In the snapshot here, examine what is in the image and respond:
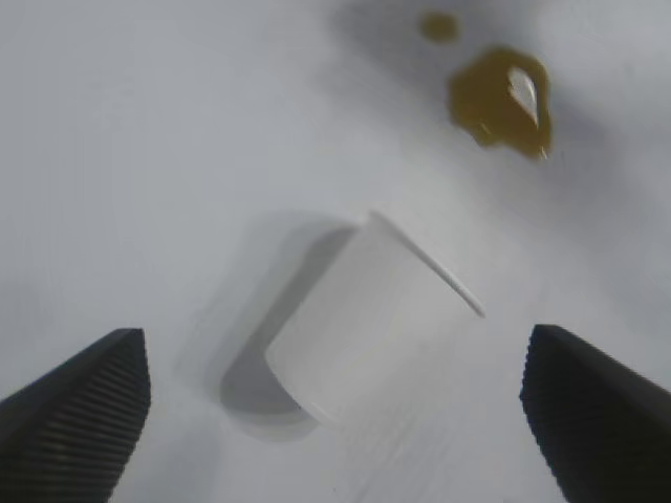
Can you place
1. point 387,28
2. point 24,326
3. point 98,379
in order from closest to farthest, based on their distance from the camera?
point 98,379 → point 24,326 → point 387,28

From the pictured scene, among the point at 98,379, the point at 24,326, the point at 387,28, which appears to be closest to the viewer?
the point at 98,379

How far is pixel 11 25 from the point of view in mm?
243

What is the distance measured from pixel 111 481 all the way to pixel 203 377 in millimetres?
151

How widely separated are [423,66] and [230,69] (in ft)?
0.32

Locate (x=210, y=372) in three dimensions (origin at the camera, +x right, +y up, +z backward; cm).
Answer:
(-6.2, -6.3, -25.5)

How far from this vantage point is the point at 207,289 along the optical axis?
256 millimetres

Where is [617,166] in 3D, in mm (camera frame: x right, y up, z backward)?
(149, 39, -295)

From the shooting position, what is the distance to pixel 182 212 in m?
0.26

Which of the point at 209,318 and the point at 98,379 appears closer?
the point at 98,379

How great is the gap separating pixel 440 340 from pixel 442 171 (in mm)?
86

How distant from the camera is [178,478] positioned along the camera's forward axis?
25.1cm

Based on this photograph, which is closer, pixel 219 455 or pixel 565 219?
pixel 219 455

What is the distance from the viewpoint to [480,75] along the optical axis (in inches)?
11.13

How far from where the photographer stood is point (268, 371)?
260 millimetres

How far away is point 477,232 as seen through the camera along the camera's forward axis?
0.28m

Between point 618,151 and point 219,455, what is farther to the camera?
point 618,151

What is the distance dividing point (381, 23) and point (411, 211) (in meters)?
0.10

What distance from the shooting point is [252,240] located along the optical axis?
0.853 feet

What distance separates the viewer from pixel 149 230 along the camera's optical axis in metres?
0.25

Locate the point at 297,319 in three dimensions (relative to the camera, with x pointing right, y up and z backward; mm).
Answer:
(-22, -39, -259)

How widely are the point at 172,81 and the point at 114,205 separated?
0.06m

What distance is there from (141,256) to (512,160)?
0.628 ft
